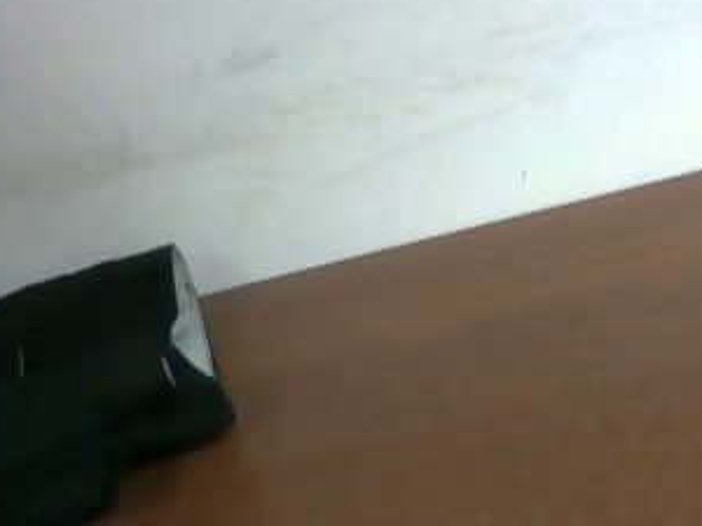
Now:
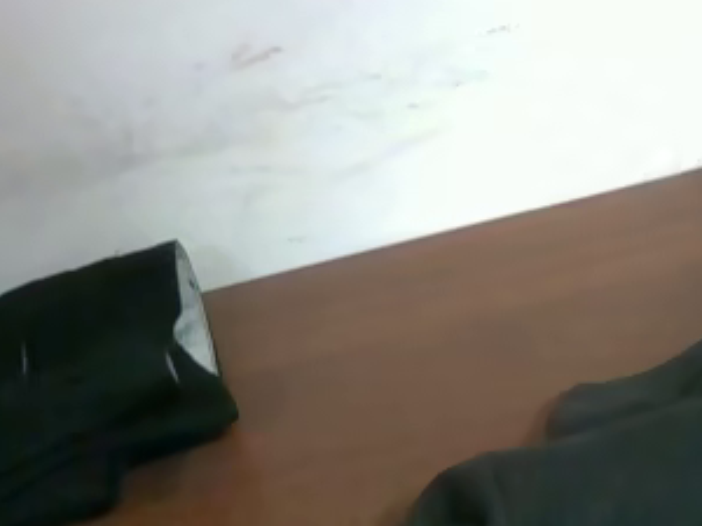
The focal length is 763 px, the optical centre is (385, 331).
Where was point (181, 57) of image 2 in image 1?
[179, 61]
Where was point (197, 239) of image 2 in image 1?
[196, 242]
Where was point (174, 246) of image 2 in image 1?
[170, 250]
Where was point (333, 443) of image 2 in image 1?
[332, 445]
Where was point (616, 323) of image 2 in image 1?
[615, 325]
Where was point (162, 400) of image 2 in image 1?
[158, 404]
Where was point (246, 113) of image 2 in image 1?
[245, 117]
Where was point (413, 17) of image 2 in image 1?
[410, 21]
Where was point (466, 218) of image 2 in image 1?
[464, 222]
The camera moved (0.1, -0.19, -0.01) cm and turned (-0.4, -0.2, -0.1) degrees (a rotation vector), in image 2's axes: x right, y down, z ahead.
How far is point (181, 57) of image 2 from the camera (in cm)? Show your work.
In image 1: (179, 61)
Lens distortion: small
Without the rotation = (179, 61) rotated by (0.4, 0.2, 0.1) degrees = (182, 55)
Shift in y = 55 - 57 = -2 px, too small to triangulate
Depth by eye: about 55.1 cm
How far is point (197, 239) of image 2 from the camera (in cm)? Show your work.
In image 1: (196, 242)
Lens distortion: small
Without the rotation = (196, 242) rotated by (0.4, 0.2, 0.1) degrees = (199, 236)
Shift in y = 236 - 239 = -3 px, too small to triangulate
Depth by eye: about 61.8 cm
